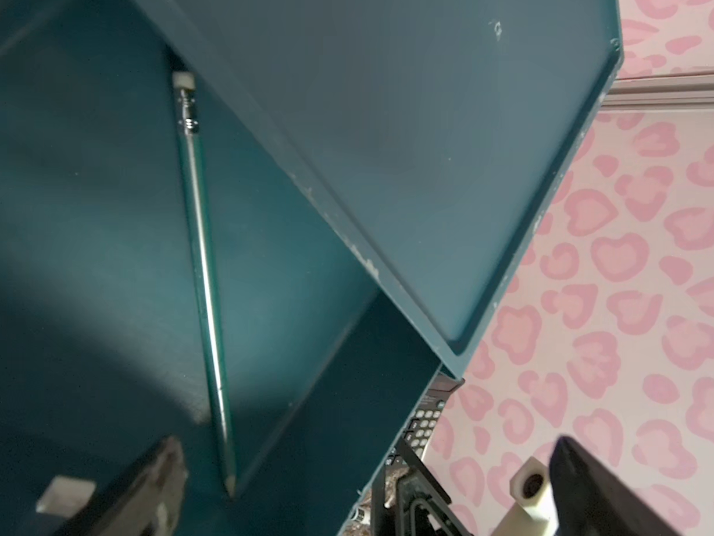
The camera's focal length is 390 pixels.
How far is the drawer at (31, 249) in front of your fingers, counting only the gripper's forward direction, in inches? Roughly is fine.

Close to 2 in.

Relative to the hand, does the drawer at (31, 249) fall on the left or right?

Left, I think.

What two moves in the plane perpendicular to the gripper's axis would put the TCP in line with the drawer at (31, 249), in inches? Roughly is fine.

It's 4 in to the left and 1 in up in the gripper's frame.

